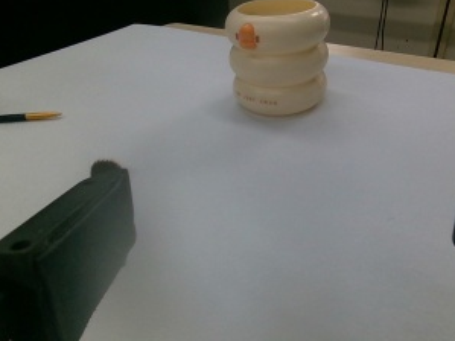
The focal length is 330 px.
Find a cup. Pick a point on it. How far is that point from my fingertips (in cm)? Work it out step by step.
Where the fingertips would meet: pixel (288, 183), depth ≈ 11.2 cm
Cup: pixel (277, 26), depth ≈ 29.1 cm
Forward = object depth - fingertip depth = 29.1 - 11.2 = 17.9 cm
Right of the fingertips ≈ 0.5 cm
Down from the fingertips ≈ -12.5 cm
Total distance = √(forward² + right² + down²) = √(17.9² + 0.5² + (-12.5)²) = 21.8 cm
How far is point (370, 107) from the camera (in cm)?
35.3
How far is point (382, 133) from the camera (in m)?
0.313
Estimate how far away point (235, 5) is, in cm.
181.3
